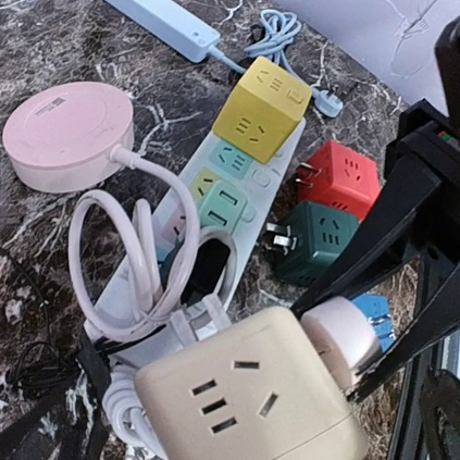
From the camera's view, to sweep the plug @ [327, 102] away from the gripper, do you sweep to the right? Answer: yes
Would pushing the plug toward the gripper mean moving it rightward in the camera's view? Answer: no
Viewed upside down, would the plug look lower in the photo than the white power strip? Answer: yes
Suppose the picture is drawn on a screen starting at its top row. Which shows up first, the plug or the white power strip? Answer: the plug
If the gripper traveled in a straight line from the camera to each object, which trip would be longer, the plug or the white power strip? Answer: the plug
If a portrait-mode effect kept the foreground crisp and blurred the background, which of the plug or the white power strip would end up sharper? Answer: the white power strip
